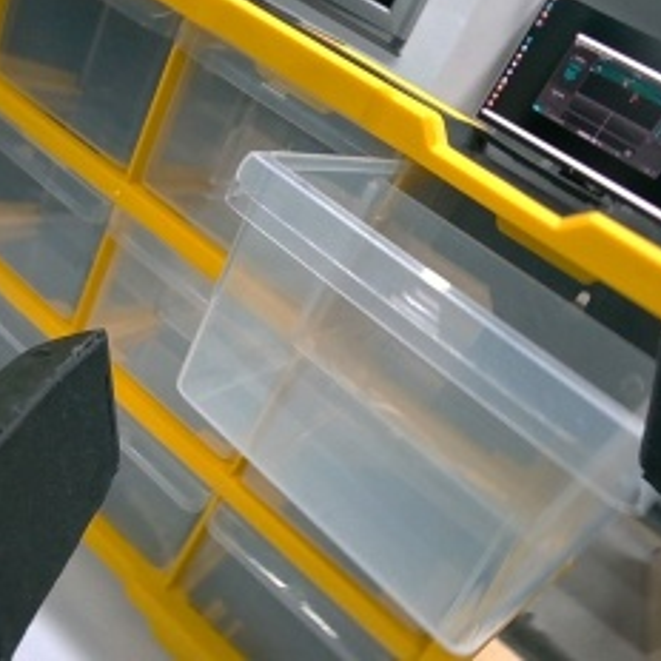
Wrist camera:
Prompt: With the gripper opened to 6 in, will the organizer at pixel (431, 437) fit between the fingers? Reply YES or NO.
Response: YES

Prompt: Say which is more distant from the camera: the organizer at pixel (431, 437) or the monitor at pixel (602, 98).
Response: the monitor

Prompt: How far is the monitor at pixel (602, 98) to the organizer at pixel (431, 437), in inches?
Response: approx. 64.9 in

